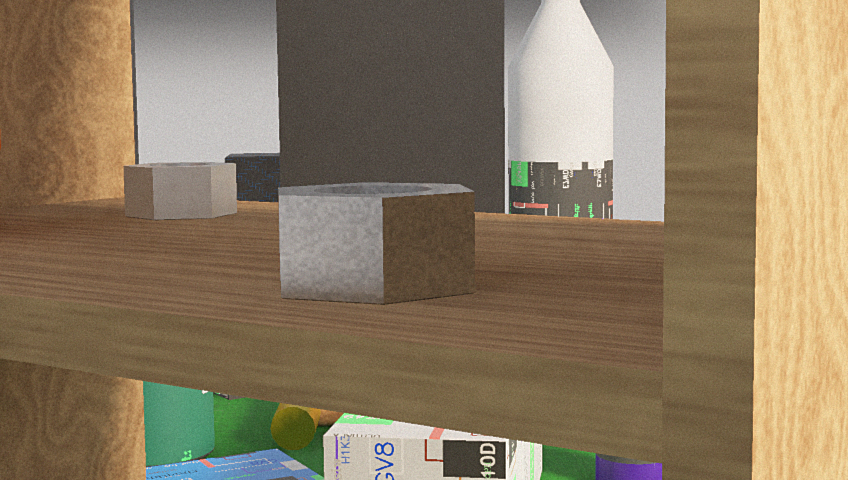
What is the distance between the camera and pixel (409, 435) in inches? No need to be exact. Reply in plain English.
Close to 21 in.
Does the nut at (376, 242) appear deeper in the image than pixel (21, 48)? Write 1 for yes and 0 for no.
0
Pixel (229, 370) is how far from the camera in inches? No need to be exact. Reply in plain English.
9 in from the camera.
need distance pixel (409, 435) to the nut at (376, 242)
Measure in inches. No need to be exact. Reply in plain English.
I'd say 12 in.
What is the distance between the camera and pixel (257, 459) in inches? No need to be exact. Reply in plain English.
27 in from the camera.
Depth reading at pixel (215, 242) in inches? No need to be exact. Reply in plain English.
Close to 14 in.
